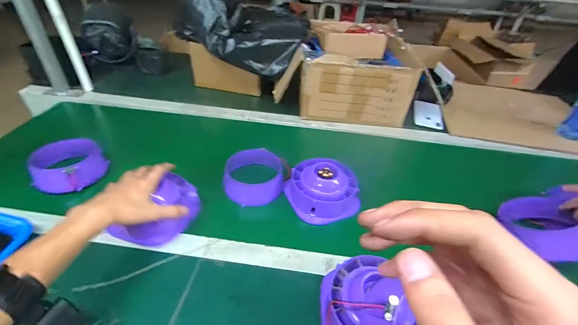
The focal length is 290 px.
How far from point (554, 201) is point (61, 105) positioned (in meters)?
1.17

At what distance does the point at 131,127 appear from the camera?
3.189 feet

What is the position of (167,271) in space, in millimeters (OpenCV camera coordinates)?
(-187, 169, 441)

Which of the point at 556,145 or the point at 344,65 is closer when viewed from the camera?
the point at 344,65

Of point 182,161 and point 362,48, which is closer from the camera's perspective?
point 362,48

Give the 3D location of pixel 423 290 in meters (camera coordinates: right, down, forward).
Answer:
(0.057, 0.054, 0.121)

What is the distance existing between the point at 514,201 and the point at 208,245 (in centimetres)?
60.1

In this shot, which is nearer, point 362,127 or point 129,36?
point 362,127

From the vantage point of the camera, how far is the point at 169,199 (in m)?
0.49

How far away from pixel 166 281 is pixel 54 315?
0.13 m

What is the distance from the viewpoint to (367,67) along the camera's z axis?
697 mm

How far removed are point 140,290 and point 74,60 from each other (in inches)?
28.15

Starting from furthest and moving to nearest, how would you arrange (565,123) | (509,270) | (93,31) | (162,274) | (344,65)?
(93,31)
(565,123)
(344,65)
(162,274)
(509,270)

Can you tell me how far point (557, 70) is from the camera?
50.55 inches

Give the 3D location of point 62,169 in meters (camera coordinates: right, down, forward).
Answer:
(-0.423, 0.013, 0.537)

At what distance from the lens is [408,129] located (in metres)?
0.81

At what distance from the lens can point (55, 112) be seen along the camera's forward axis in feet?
2.58

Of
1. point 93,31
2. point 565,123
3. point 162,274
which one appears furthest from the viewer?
point 93,31

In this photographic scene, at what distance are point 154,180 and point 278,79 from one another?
18.77 inches

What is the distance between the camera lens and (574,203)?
468mm

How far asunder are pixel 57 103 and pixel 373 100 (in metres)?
0.91

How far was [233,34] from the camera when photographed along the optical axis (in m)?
0.76

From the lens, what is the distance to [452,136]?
79.1 centimetres
